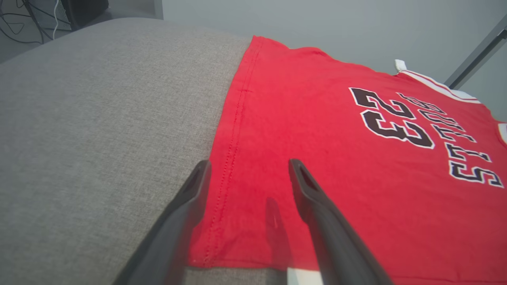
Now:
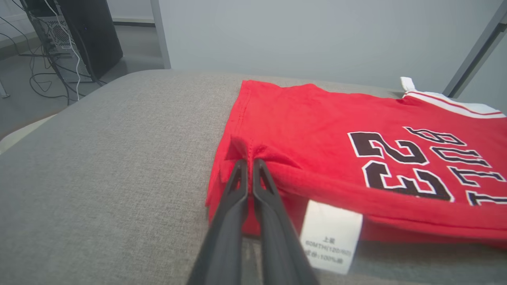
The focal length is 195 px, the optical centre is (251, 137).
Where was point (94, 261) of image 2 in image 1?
[68, 215]
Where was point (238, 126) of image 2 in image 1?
[244, 86]
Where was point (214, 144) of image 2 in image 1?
[216, 101]
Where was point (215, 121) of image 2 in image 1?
[217, 78]
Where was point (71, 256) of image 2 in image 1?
[38, 208]
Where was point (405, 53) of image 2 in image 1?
[410, 45]
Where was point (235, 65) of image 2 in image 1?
[236, 30]
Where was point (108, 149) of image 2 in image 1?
[90, 92]
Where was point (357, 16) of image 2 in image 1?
out of view
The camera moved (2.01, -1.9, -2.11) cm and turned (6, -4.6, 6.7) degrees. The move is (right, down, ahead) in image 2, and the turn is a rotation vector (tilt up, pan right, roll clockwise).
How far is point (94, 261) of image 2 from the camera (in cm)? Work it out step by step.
Same point in image 1: (68, 215)
Lens distortion: too large to triangulate
Estimated depth ≈ 13.1 cm
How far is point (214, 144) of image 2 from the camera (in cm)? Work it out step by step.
Same point in image 1: (216, 101)
Lens distortion: small
With the camera's turn undone = (216, 101) rotated by (-6, 4.6, -6.7) degrees = (230, 125)
Shift in y = 125 - 144 = -19 px
Pixels from centre = 125 - 137 = -12 px
Depth = (focal length · move down - pixels from centre · move ahead) / shift = (195 · (-1.9) - (-12) · (-2.11)) / (-19) = (-370.5 - 25.32) / (-19) = -395.82 / (-19) = 20.8 cm
